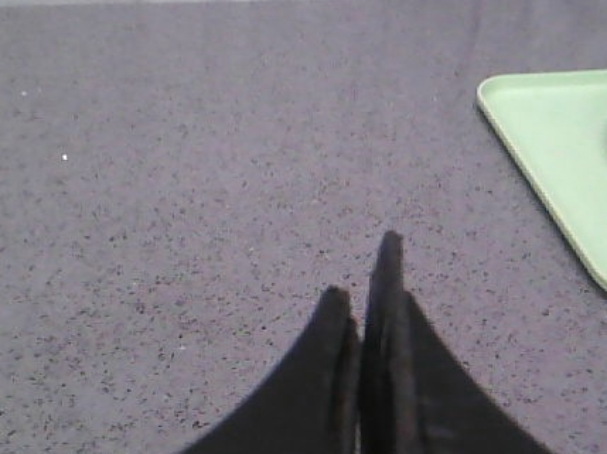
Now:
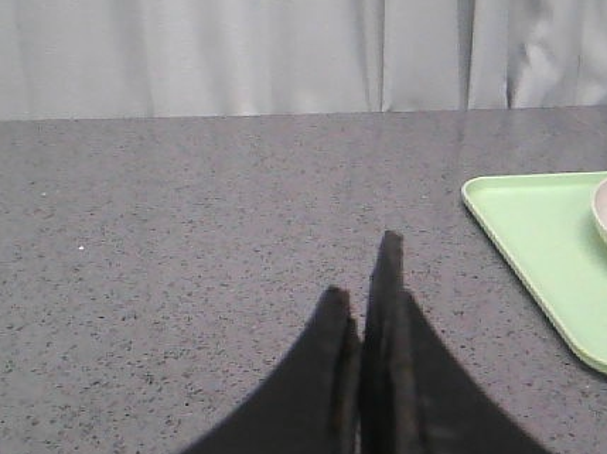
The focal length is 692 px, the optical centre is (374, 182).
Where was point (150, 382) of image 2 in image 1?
[141, 311]
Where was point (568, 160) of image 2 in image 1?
[592, 54]
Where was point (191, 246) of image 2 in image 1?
[184, 155]
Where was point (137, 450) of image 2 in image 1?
[128, 387]
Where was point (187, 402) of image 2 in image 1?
[181, 334]
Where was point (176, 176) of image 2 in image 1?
[166, 72]
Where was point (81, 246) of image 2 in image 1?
[64, 155]
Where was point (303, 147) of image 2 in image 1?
[304, 39]
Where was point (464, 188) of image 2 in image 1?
[480, 90]
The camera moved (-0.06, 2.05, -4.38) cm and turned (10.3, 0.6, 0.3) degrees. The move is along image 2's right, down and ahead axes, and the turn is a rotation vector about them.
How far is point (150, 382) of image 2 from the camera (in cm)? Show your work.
Same point in image 1: (141, 311)
Lens distortion: small
Without the rotation = (141, 311) rotated by (-10.3, -0.6, -0.3) degrees = (122, 448)
Parallax in y = 448 − 382 = 66 px
Pixels from centre = 448 − 182 = 266 px
Depth = (focal length × move down − pixels from centre × move ahead) ÷ parallax = (692 × 2.05 − 266 × (-4.38)) ÷ 66 = (1418.6 − (-1165.08)) ÷ 66 = 2583.68 ÷ 66 = 39.1 cm
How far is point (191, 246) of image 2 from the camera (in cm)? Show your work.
Same point in image 1: (184, 155)
Lens distortion: small
Without the rotation = (184, 155) rotated by (-10.3, -0.6, -0.3) degrees = (175, 281)
Parallax in y = 281 − 246 = 35 px
Pixels from centre = 281 − 182 = 99 px
Depth = (focal length × move down − pixels from centre × move ahead) ÷ parallax = (692 × 2.05 − 99 × (-4.38)) ÷ 35 = (1418.6 − (-433.62)) ÷ 35 = 1852.22 ÷ 35 = 52.9 cm
